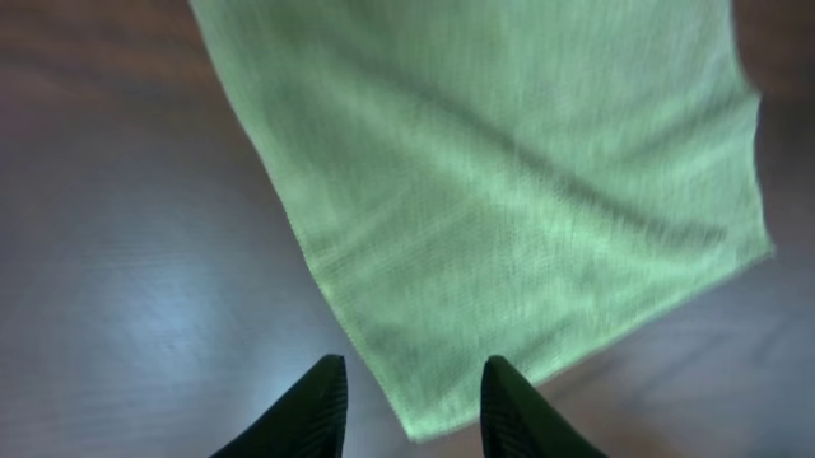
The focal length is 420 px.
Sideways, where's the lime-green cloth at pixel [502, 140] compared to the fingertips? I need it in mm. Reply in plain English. The left/right gap between the gripper fingers and the lime-green cloth measures 51 mm to the right.
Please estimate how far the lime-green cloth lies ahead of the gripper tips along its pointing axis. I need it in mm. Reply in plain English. Counting only the direction the gripper points, the lime-green cloth is ahead of the jaw tips by 154 mm.
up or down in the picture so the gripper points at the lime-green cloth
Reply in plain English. Judging by the wrist camera, the tool tip reaches alignment with the lime-green cloth by moving up.
